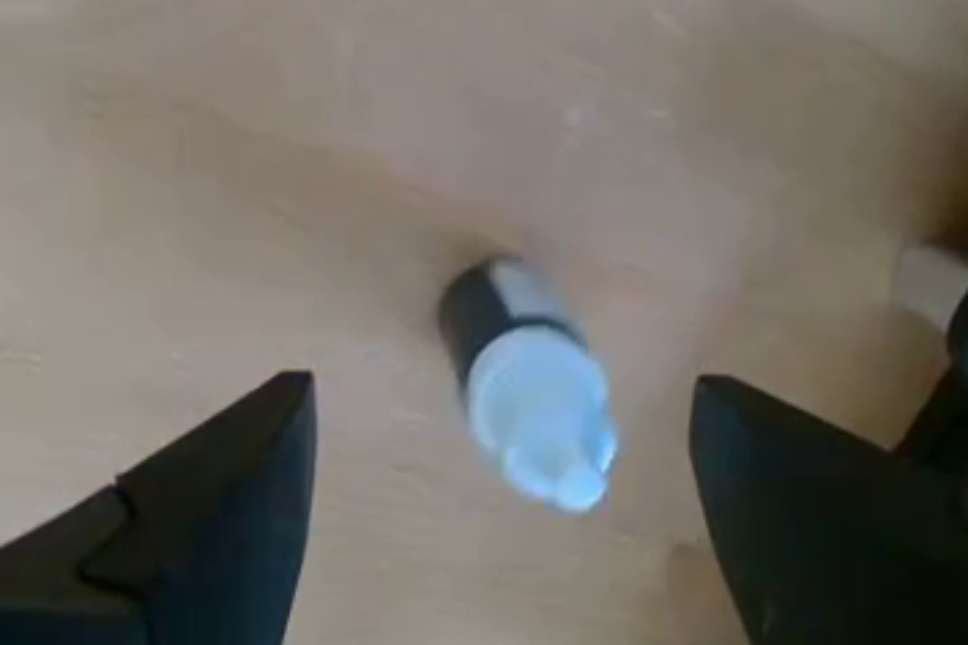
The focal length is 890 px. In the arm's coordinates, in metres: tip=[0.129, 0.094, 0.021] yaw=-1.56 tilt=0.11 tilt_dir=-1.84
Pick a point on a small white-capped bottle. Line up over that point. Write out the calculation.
Small white-capped bottle: pixel (523, 383)
Going straight down, the gripper lands at: (513, 402)
Offset right in the image: about 0.002 m
Offset up in the image: about 0.001 m
Image right, in the arm's axes = (cos(yaw), sin(yaw)) = (cos(-1.56), sin(-1.56)) = (0.011, -1.000)
Image up, in the arm's axes = (-sin(yaw), cos(yaw)) = (1.000, 0.011)
Move = offset right * image right + offset up * image up = 0.002 * (0.011, -1.000) + 0.001 * (1.000, 0.011) = (0.001, -0.002) m
New position = tip + move = (0.129, 0.094) + (0.001, -0.002) = (0.130, 0.092) m
Distance to move = sqrt(0.001^2 + (-0.002)^2) = 0.002 m
Already lined up (within 0.02 m)? 0.002 < 0.02, so yes
